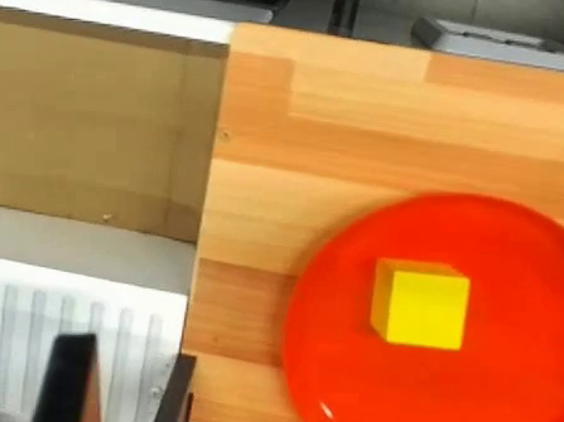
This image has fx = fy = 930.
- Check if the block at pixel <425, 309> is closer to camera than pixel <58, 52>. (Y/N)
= Y.
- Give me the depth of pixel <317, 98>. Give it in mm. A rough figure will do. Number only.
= 518
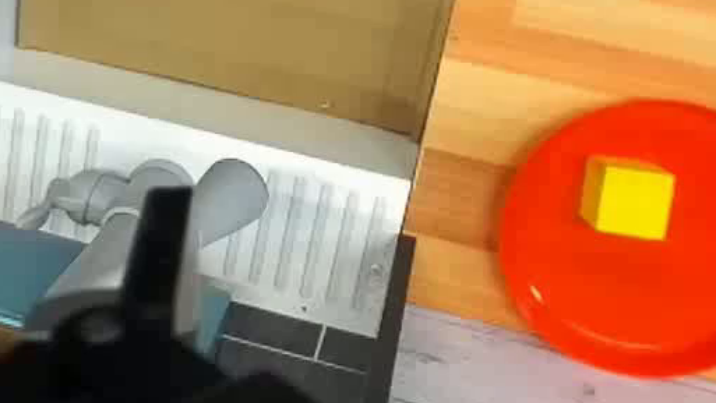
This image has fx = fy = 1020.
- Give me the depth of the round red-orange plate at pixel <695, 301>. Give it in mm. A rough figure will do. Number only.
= 678
